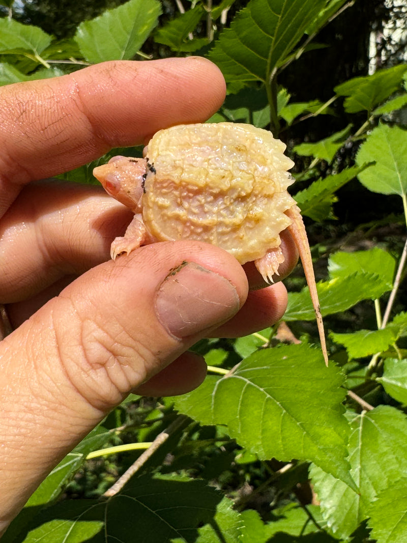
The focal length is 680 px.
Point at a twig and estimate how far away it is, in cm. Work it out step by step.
Position in the image: (146, 455)
Endpoints: (105, 497), (184, 415)
Size in the image = sqrt((184 - 105)**2 + (497 - 415)**2) = 114 px
Physical size ~ 4.1 cm
Distance = focal length * physical size / size in the image = 680 * 4.1 / 114 = 24.5 cm
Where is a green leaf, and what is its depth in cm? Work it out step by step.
Position in the image: (278, 406)
Endpoints: (175, 398), (346, 424)
Size in the image = sqrt((346 - 175)**2 + (424 - 398)**2) = 173 px
Physical size ~ 5.3 cm
Distance = focal length * physical size / size in the image = 680 * 5.3 / 173 = 20.8 cm
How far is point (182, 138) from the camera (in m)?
0.219
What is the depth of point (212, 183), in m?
0.215
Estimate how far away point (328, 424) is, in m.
0.198
